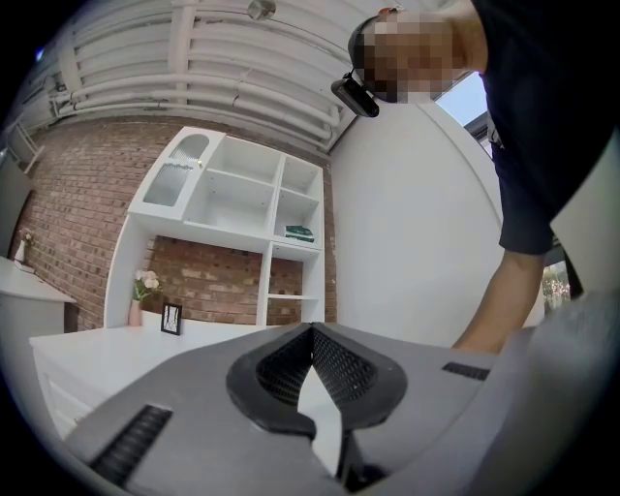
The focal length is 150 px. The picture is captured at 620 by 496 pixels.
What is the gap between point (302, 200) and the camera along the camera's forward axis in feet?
2.945

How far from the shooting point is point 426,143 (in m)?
0.623

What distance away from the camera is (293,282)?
1.002 meters

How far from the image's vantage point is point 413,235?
2.244 feet

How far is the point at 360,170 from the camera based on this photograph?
1.127 m

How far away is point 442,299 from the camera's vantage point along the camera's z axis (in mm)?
500

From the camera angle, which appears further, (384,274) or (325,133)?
(325,133)

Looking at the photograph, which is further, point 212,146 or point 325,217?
point 325,217

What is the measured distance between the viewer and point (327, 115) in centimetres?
110.3

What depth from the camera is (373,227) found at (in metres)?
0.939

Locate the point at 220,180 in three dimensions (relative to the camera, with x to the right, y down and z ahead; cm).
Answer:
(-52.1, -38.7, 71.0)

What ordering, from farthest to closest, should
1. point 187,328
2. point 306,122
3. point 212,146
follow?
point 306,122 > point 212,146 > point 187,328

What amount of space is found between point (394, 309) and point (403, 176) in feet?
2.603

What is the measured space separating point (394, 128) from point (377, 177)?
44.3cm

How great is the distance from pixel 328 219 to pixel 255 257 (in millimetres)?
756

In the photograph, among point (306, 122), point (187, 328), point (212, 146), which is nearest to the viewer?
point (187, 328)

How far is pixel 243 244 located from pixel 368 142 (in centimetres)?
130.6

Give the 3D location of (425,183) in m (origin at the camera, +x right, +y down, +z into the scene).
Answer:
(0.623, -0.354, 0.640)

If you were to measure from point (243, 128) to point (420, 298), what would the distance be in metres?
2.078

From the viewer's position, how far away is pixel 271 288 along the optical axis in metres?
0.926

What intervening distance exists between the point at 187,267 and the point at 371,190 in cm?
133.8

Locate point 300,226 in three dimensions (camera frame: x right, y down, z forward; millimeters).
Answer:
(-63, -127, 832)

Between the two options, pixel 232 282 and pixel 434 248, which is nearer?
pixel 434 248
